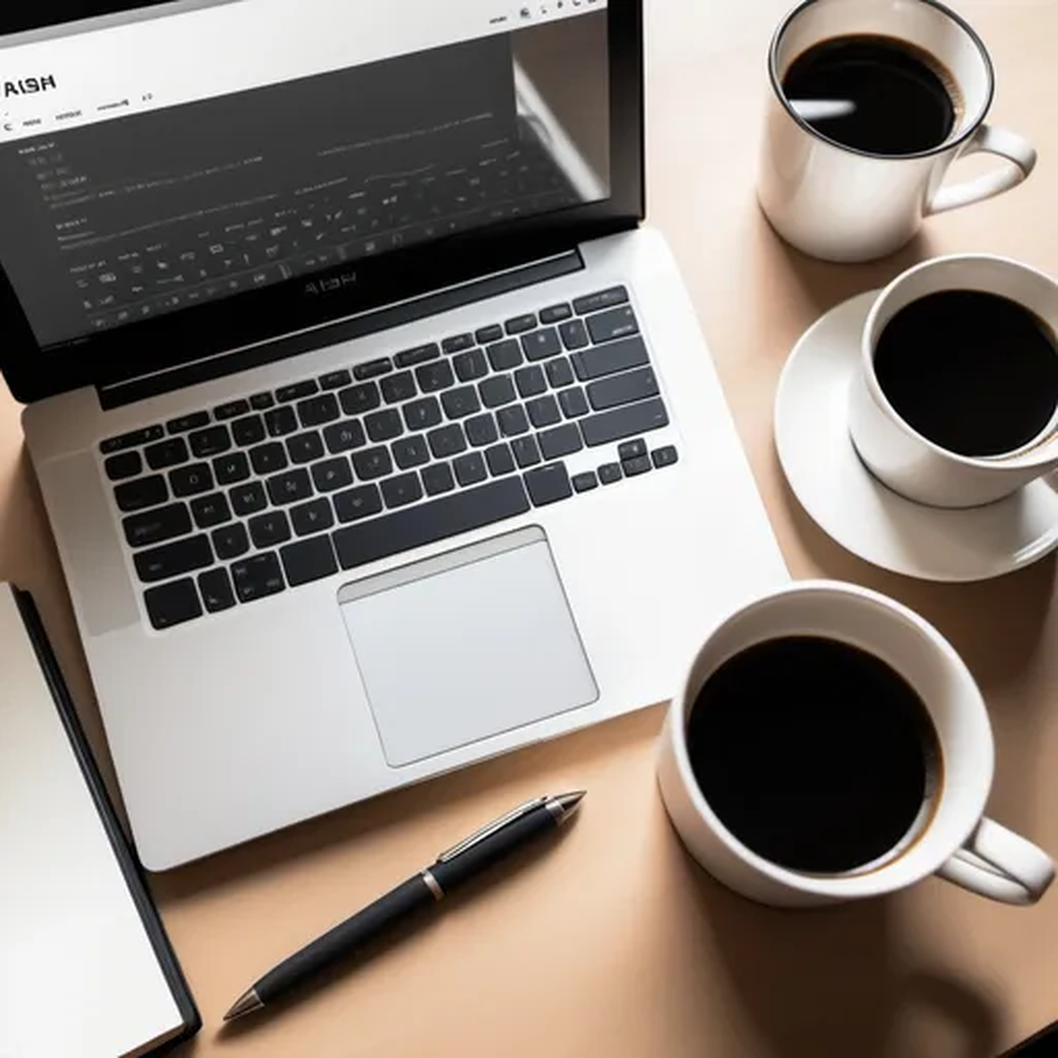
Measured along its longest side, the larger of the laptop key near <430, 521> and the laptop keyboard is the laptop keyboard.
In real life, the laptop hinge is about 22.7 centimeters long.
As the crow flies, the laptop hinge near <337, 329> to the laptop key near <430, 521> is 10.1 centimeters.
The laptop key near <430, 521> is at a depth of 92.6 centimeters.
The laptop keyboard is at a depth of 93.3 centimeters.
